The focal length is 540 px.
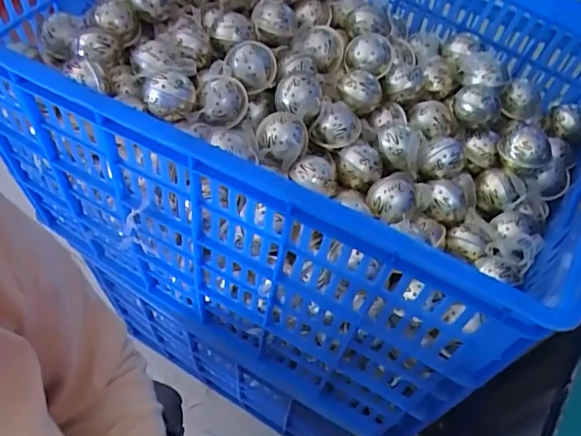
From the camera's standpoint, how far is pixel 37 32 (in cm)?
66.9

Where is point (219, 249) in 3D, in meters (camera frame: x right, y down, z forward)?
(-0.075, 0.033, 0.575)

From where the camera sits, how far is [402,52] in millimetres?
743

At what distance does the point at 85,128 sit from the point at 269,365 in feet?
1.332

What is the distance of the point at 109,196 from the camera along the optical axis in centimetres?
63.9

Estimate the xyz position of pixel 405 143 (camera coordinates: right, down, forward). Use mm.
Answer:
(134, -87, 636)

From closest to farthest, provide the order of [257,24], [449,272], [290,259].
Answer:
[449,272]
[290,259]
[257,24]

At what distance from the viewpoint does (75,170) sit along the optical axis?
2.046ft

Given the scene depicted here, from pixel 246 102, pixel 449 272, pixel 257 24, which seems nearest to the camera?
pixel 449 272

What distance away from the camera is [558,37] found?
71.7 centimetres

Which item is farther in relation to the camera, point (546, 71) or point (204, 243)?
point (546, 71)

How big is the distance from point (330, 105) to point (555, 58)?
32.6cm

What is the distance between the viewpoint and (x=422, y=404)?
597 mm

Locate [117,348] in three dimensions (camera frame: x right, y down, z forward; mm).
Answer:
(-117, 88, 369)

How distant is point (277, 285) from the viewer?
0.579 m

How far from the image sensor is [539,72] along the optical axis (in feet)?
2.462

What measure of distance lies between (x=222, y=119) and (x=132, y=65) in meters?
0.127

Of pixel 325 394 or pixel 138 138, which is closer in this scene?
pixel 138 138

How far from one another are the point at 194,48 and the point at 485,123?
36.9 cm

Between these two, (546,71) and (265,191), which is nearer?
(265,191)

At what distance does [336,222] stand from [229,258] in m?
0.172

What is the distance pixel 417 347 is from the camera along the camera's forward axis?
0.537m

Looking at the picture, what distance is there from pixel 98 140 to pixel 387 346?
36.4cm
